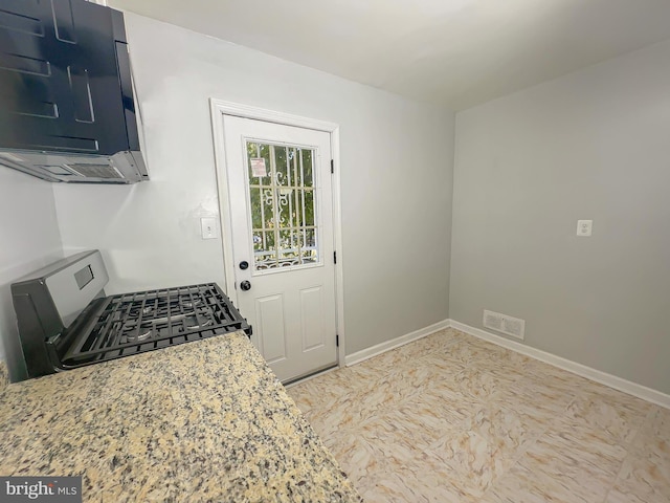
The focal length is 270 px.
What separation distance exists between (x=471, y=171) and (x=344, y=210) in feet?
5.08

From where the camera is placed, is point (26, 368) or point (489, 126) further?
point (489, 126)

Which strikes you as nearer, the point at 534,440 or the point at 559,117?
the point at 534,440

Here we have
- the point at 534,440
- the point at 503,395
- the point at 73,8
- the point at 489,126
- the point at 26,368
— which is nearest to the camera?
the point at 73,8

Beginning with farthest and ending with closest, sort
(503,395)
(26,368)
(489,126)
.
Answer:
(489,126)
(503,395)
(26,368)

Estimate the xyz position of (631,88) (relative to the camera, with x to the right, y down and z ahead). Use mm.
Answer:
(2077, -1139, 1891)

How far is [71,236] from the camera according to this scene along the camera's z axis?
1382 millimetres

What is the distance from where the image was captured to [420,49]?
180 cm

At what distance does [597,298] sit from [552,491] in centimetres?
153

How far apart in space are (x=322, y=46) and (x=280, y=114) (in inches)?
19.7

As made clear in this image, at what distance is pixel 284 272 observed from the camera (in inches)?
82.6

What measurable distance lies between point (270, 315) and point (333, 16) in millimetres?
1933

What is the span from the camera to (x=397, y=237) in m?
2.68

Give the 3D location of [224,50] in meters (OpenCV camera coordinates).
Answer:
(-0.70, -1.27, 1.71)

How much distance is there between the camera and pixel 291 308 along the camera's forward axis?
2166 mm

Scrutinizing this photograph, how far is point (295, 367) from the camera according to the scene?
2.23 metres

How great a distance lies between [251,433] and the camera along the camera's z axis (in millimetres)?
552

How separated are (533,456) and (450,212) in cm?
223

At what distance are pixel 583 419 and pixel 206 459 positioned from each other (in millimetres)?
2395

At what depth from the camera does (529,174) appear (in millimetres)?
2438

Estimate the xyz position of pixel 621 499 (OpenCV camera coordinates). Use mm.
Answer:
(1388, 1200, 1310)

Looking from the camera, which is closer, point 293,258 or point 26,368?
point 26,368

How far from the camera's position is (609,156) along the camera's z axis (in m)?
2.02
